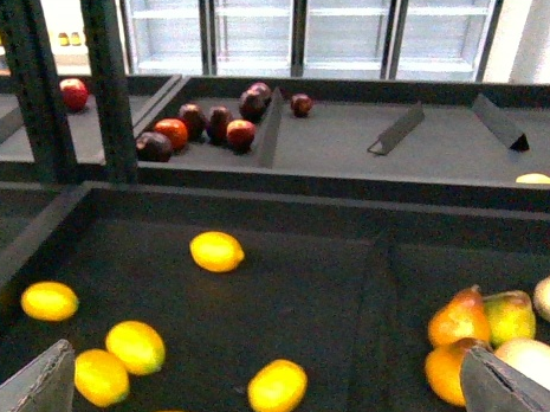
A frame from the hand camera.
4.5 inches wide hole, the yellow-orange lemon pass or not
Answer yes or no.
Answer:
yes
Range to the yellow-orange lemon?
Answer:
31.1 inches
